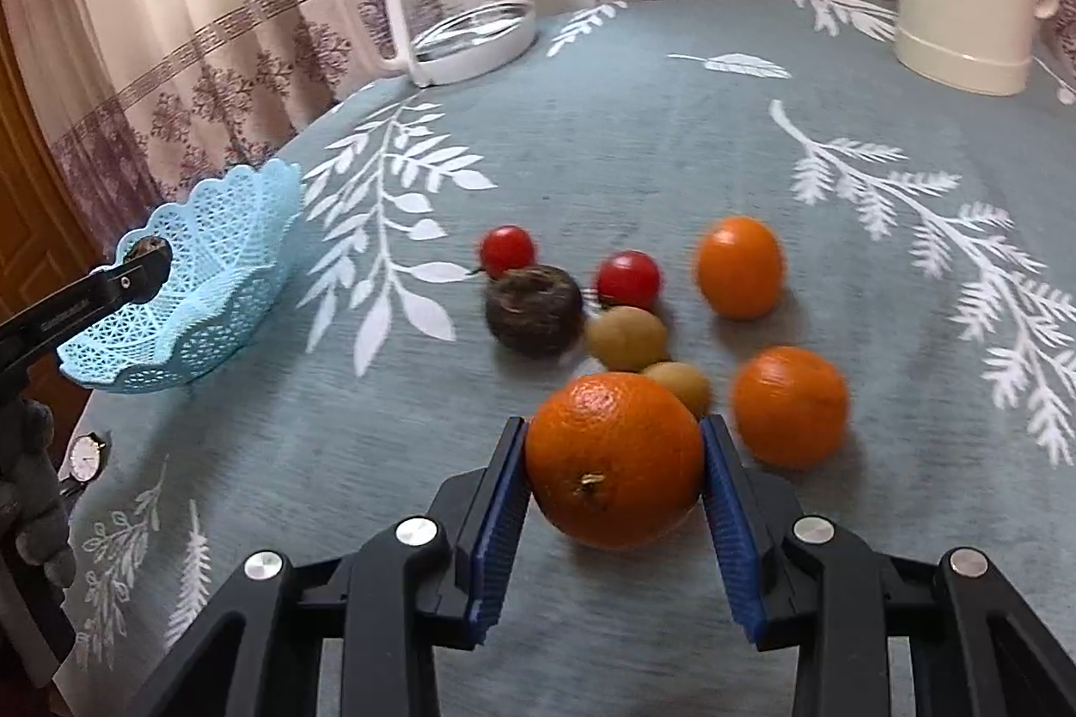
the orange at x=612, y=448 depth (from camera): 0.10 metres
distance from camera to the light blue lattice basket: 0.33 metres
required jaw opening for the orange at x=612, y=448: 0.04 metres
3D dist the light blue lattice basket at x=225, y=235 to the orange at x=612, y=448: 0.39 metres
